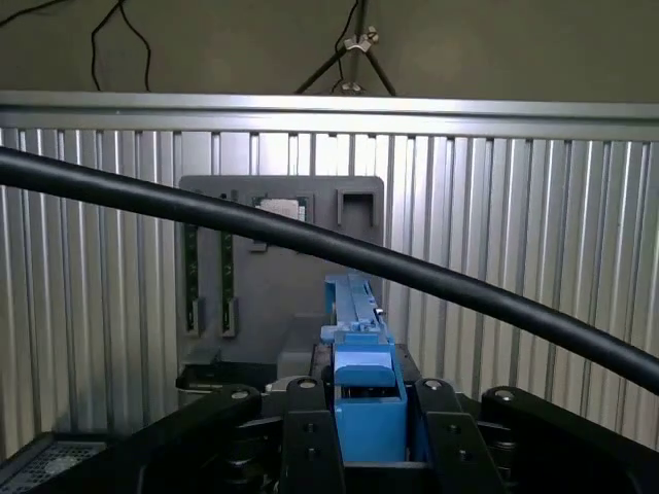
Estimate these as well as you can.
If you measured straight from pixel (256, 349) to pixel (39, 316) with a ruler, what would you get? Tell me briefly. -> 0.236 meters
If you measured straight from pixel (638, 92) to pixel (201, 122) with a ruler, what would you get? Tell me briefly. -> 1.440 meters
If you measured straight from pixel (521, 223) to pixel (505, 332) with a ruler, what would you get? Tell me briefly. -> 0.117 meters
Say the depth of pixel (76, 286). Tell me briefly. -> Around 0.425 meters.
